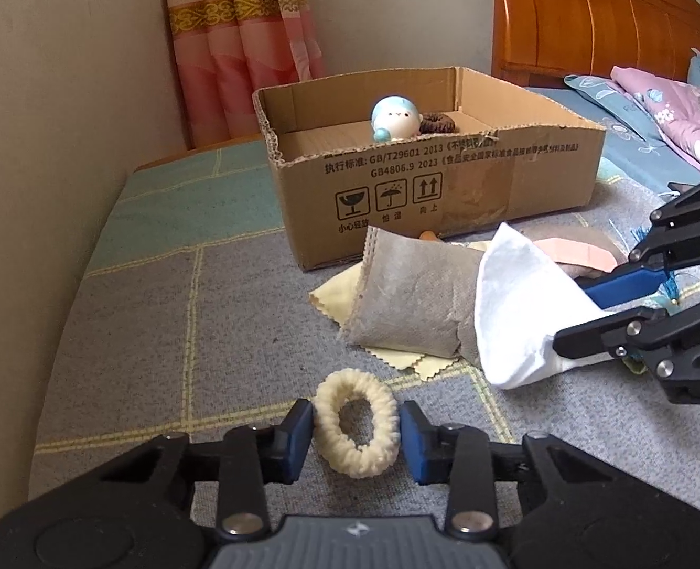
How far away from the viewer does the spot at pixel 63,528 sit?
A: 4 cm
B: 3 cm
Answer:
A
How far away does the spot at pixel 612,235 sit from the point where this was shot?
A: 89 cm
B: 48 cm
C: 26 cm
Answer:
C
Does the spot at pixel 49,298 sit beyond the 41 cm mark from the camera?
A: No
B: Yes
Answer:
A
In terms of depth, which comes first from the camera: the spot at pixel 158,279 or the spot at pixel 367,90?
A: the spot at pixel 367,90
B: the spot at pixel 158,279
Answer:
B
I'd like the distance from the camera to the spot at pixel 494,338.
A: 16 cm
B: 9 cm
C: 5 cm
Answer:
A
